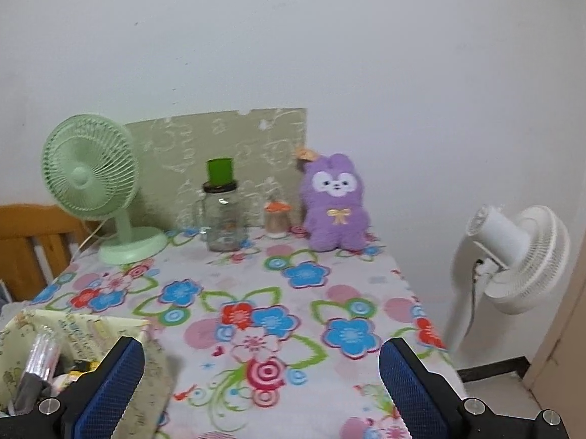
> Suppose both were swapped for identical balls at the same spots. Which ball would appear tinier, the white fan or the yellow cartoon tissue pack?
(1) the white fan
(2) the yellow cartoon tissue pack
(1)
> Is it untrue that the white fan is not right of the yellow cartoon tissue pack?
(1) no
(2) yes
(2)
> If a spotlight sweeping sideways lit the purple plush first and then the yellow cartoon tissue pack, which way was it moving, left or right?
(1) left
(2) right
(1)
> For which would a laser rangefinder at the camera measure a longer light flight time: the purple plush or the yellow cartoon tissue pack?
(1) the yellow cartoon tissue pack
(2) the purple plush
(2)
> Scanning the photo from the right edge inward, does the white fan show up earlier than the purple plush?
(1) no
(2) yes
(2)
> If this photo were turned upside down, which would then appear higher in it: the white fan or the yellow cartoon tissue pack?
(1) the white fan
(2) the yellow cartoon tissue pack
(2)
